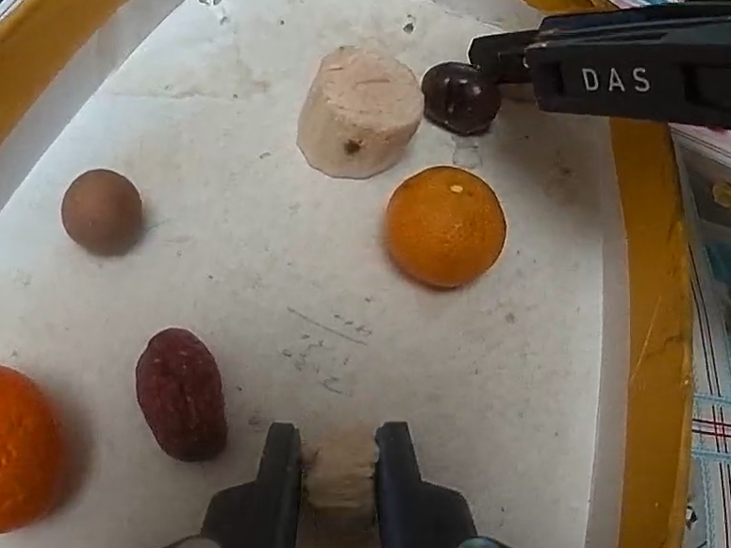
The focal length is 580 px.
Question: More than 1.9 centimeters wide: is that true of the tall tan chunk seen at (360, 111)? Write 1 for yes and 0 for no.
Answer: 1

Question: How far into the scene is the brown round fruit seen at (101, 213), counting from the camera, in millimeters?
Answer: 134 millimeters.

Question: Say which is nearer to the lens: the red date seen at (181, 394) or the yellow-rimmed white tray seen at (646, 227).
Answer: The red date sits closer.

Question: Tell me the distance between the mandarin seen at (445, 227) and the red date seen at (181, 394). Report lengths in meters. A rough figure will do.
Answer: Looks like 0.07 meters.

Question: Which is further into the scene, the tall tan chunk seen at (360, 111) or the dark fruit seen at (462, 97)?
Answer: The dark fruit lies farther out.

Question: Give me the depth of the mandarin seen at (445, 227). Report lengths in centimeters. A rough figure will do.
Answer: That's 14 centimeters.

